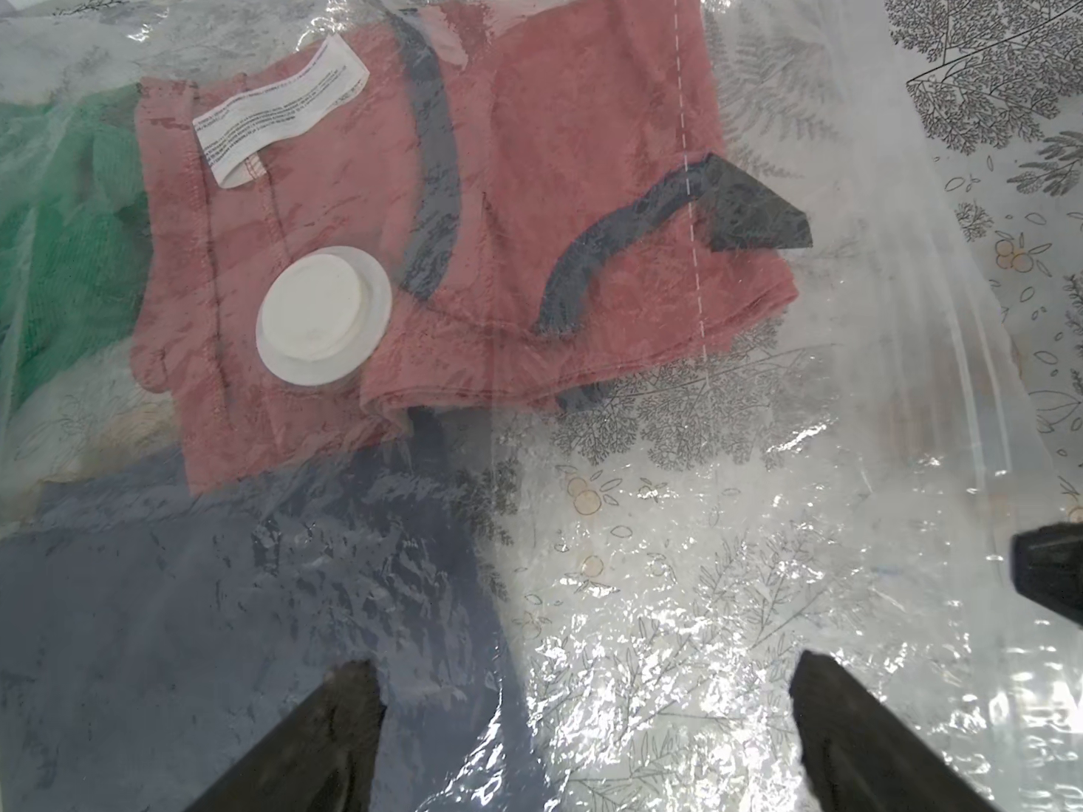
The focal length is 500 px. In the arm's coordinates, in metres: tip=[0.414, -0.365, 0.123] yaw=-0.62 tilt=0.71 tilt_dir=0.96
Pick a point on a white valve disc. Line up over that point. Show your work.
White valve disc: pixel (324, 318)
Where the gripper would land: (582, 598)
Error right in the image ≈ -0.092 m
Error up in the image ≈ 0.094 m
Image right, in the arm's axes = (cos(yaw), sin(yaw)) = (cos(-0.62), sin(-0.62)) = (0.814, -0.581)
Image up, in the arm's axes = (-sin(yaw), cos(yaw)) = (0.581, 0.814)
Move = error right × image right + error up × image up = -0.092 × (0.814, -0.581) + 0.094 × (0.581, 0.814) = (-0.020, 0.130) m
Goal = tip + move = (0.414, -0.365) + (-0.020, 0.130) = (0.394, -0.235) m
Distance to move = √((-0.020)² + 0.130²) = 0.132 m
Already lined up (within 0.02 m)? 0.132 ≥ 0.02, so no
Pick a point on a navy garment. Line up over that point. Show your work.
Navy garment: pixel (205, 640)
Where the gripper would land: (582, 598)
Error right in the image ≈ -0.150 m
Error up in the image ≈ -0.015 m
Image right, in the arm's axes = (cos(yaw), sin(yaw)) = (cos(-0.62), sin(-0.62)) = (0.814, -0.581)
Image up, in the arm's axes = (-sin(yaw), cos(yaw)) = (0.581, 0.814)
Move = error right × image right + error up × image up = -0.150 × (0.814, -0.581) + (-0.015) × (0.581, 0.814) = (-0.131, 0.075) m
Goal = tip + move = (0.414, -0.365) + (-0.131, 0.075) = (0.283, -0.290) m
Distance to move = √((-0.131)² + 0.075²) = 0.151 m
Already lined up (within 0.02 m)? 0.151 ≥ 0.02, so no
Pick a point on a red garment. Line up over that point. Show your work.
Red garment: pixel (551, 181)
Where the gripper would land: (582, 598)
Error right in the image ≈ -0.012 m
Error up in the image ≈ 0.155 m
Image right, in the arm's axes = (cos(yaw), sin(yaw)) = (cos(-0.62), sin(-0.62)) = (0.814, -0.581)
Image up, in the arm's axes = (-sin(yaw), cos(yaw)) = (0.581, 0.814)
Move = error right × image right + error up × image up = -0.012 × (0.814, -0.581) + 0.155 × (0.581, 0.814) = (0.080, 0.133) m
Goal = tip + move = (0.414, -0.365) + (0.080, 0.133) = (0.494, -0.232) m
Distance to move = √(0.080² + 0.133²) = 0.155 m
Already lined up (within 0.02 m)? 0.155 ≥ 0.02, so no
